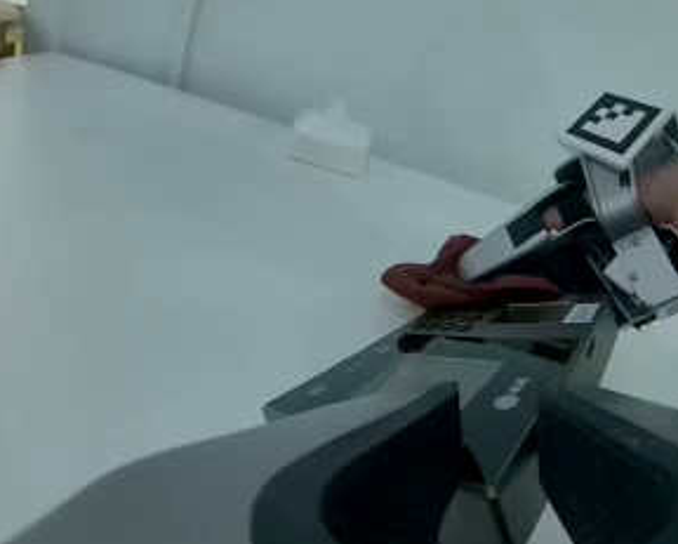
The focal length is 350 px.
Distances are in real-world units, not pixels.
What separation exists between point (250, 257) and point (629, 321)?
0.963 feet

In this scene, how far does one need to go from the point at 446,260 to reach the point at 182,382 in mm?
189

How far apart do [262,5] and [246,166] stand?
1.029 ft

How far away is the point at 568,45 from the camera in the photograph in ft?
1.465

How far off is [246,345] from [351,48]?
1.644 feet

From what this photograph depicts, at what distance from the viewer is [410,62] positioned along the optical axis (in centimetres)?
52.2

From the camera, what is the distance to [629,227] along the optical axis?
0.157 meters

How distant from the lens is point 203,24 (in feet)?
1.792

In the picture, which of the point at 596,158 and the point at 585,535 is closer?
the point at 585,535

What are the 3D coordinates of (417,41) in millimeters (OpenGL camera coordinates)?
(103, 375, -501)

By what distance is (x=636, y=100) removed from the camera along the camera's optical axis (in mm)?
163

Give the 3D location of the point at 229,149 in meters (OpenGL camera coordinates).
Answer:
(-0.141, 0.145, -0.448)

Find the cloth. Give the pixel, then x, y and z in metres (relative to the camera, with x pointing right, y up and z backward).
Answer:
[439, 281], at (0.070, -0.008, -0.250)

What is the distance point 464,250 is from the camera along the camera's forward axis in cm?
25.3

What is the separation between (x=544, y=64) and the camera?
18.73 inches

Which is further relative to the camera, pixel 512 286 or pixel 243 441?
pixel 512 286

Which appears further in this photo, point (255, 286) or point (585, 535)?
point (255, 286)

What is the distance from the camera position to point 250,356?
233 millimetres
